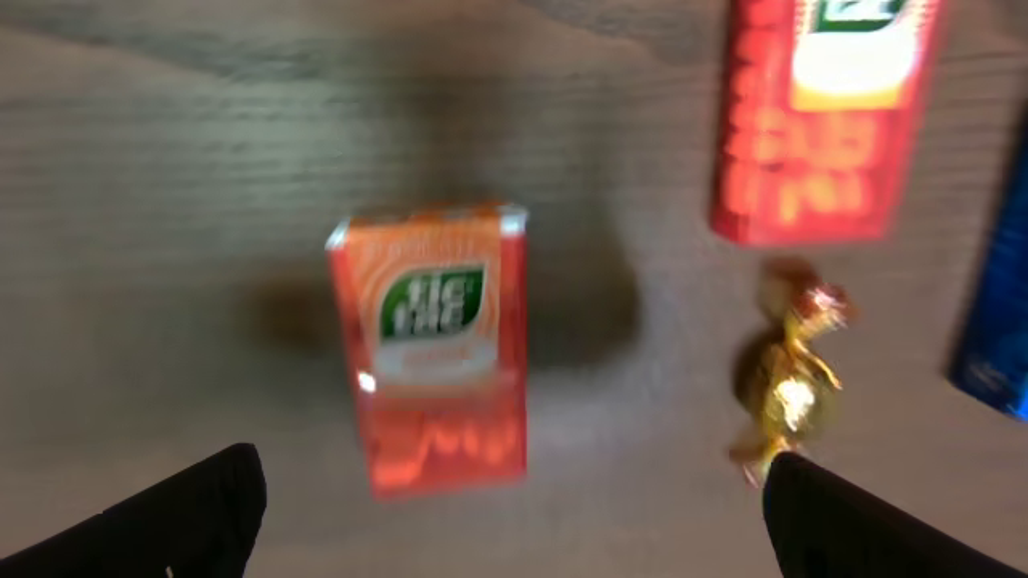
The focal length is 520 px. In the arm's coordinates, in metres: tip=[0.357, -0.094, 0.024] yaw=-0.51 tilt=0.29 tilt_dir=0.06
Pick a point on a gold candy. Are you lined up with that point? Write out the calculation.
Gold candy: pixel (789, 378)
Going straight down, the gripper lands at: (488, 425)
Error right in the picture ≈ 0.079 m
Error up in the picture ≈ 0.001 m
Picture right, in the arm's axes = (cos(yaw), sin(yaw)) = (cos(-0.51), sin(-0.51)) = (0.873, -0.488)
Picture up, in the arm's axes = (-sin(yaw), cos(yaw)) = (0.488, 0.873)
Move = error right * picture right + error up * picture up = 0.079 * (0.873, -0.488) + 0.001 * (0.488, 0.873) = (0.069, -0.038) m
Target = tip + move = (0.357, -0.094) + (0.069, -0.038) = (0.426, -0.132) m
Distance to move = sqrt(0.069^2 + (-0.038)^2) = 0.079 m
Lined up (within 0.02 m)? 0.079 >= 0.02, so no
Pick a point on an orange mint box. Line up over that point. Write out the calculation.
Orange mint box: pixel (429, 336)
Going straight down, the gripper lands at: (488, 425)
Error right in the picture ≈ -0.012 m
Error up in the picture ≈ 0.023 m
Picture right, in the arm's axes = (cos(yaw), sin(yaw)) = (cos(-0.51), sin(-0.51)) = (0.873, -0.488)
Picture up, in the arm's axes = (-sin(yaw), cos(yaw)) = (0.488, 0.873)
Move = error right * picture right + error up * picture up = -0.012 * (0.873, -0.488) + 0.023 * (0.488, 0.873) = (0.001, 0.026) m
Target = tip + move = (0.357, -0.094) + (0.001, 0.026) = (0.358, -0.068) m
Distance to move = sqrt(0.001^2 + 0.026^2) = 0.026 m
Lined up to begin with (within 0.02 m)? 0.026 >= 0.02, so no
